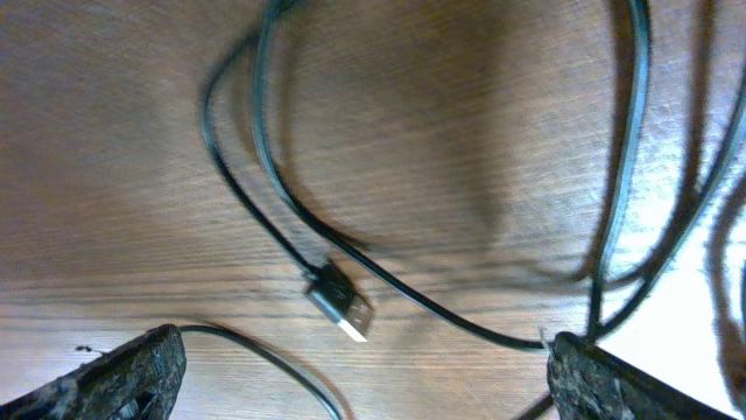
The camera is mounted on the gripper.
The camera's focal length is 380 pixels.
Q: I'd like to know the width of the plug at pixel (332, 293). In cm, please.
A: 1.4 cm
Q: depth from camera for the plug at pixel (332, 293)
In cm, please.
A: 13.4 cm
